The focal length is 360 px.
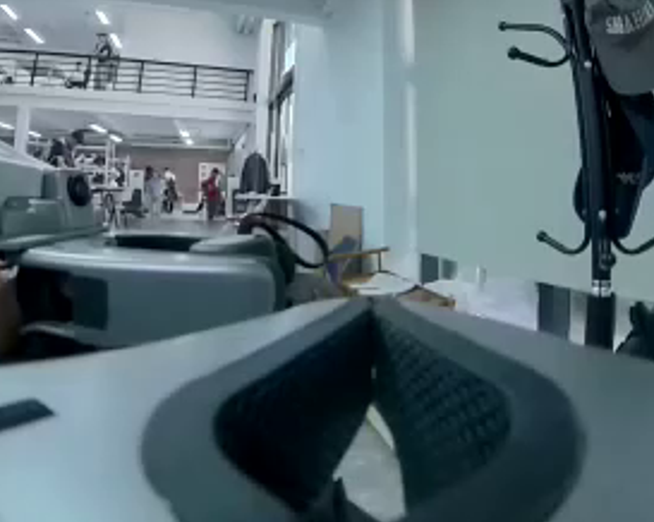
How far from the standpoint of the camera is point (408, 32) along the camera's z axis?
191.6 cm

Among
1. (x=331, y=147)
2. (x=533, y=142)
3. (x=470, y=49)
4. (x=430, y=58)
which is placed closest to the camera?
(x=533, y=142)

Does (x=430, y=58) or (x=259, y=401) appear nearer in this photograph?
(x=259, y=401)

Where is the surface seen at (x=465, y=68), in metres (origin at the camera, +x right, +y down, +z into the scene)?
(0.693, -0.936, 1.532)

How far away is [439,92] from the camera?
176.6cm

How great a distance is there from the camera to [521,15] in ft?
3.716

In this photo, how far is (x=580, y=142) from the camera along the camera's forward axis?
1.571ft

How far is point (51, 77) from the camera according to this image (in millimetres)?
3125

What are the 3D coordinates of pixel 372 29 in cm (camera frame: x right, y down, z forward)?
(26.8, -149.3, 201.9)

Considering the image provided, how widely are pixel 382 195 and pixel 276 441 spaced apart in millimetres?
2112

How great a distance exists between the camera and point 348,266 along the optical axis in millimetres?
2184

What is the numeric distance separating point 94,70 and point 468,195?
370.0 centimetres

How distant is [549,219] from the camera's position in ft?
4.075

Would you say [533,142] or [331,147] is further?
[331,147]

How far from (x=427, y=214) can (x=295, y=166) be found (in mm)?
1859

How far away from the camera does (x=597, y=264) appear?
1.614 feet

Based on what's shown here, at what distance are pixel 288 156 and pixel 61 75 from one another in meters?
2.601

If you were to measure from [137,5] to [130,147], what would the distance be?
1386 mm

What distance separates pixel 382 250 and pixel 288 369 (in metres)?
2.080

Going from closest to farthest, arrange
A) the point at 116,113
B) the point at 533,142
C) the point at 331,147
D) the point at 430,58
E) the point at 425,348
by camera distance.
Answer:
the point at 425,348 < the point at 533,142 < the point at 430,58 < the point at 331,147 < the point at 116,113

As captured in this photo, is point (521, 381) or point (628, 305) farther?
point (628, 305)

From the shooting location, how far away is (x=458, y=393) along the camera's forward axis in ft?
0.272

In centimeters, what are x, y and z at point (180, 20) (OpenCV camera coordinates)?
(-156.7, -225.1, 298.9)
